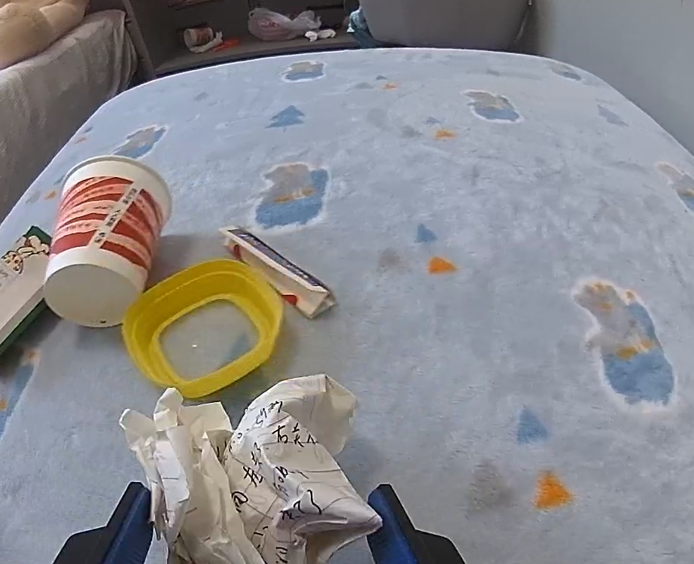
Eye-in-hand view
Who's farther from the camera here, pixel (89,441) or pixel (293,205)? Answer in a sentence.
Pixel (293,205), it's more distant.

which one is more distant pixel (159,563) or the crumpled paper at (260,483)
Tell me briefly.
Probably pixel (159,563).

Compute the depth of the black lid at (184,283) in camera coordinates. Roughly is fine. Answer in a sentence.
I can't answer that: there isn't a black lid in the photo.

